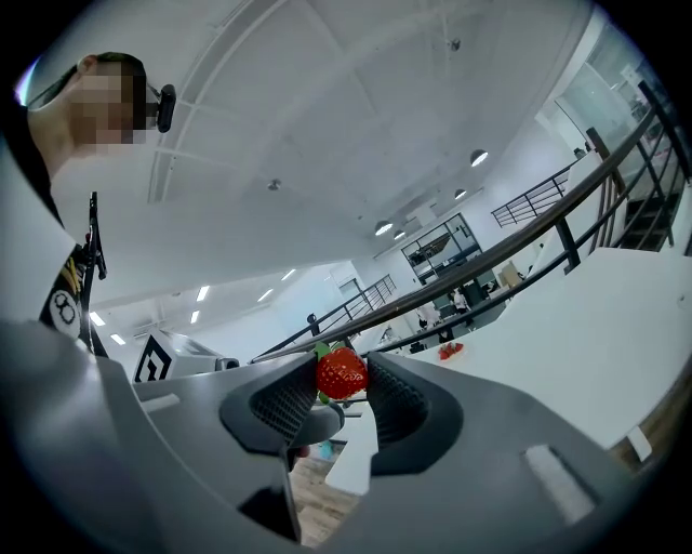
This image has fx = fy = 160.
Input: So how far away from us is the spot at (342, 332) in this picture?
Output: Somewhere near 3.4 feet.
Input: Which is closer: the spot at (418, 137), the spot at (435, 314)?
Output: Should be the spot at (418, 137).
Input: Between the spot at (349, 413) and the spot at (396, 133), what's closest to the camera?
Output: The spot at (349, 413) is the nearer one.
Input: How much distance separates the camera from the spot at (324, 136)?
Output: Close to 7.7 feet.
